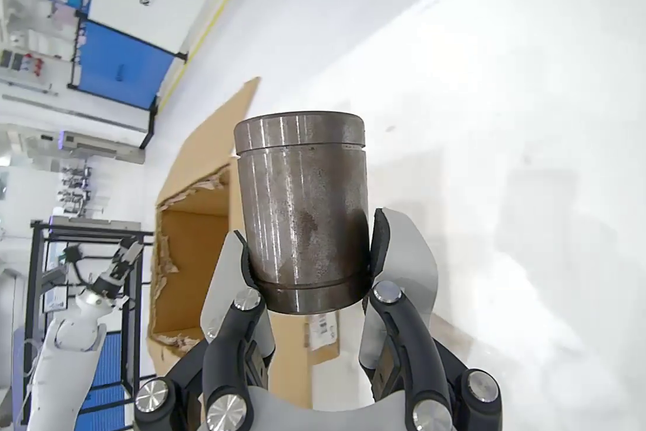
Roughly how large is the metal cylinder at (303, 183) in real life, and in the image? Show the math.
Actual size ≈ 7.1 cm
Endpoints: (297, 112), (316, 313)
Apparent size = √((316 − 297)² + (313 − 112)²) = 202 px
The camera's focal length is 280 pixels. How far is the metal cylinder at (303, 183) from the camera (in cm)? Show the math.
Depth = focal length × actual size / apparent size = 280 × 7.1 / 202 = 9.8 cm
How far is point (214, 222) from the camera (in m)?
0.555
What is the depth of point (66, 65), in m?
3.336
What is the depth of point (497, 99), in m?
0.267
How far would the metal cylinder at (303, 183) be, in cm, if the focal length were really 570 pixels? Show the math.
Depth = focal length × actual size / apparent size = 570 × 7.1 / 202 = 20.0 cm
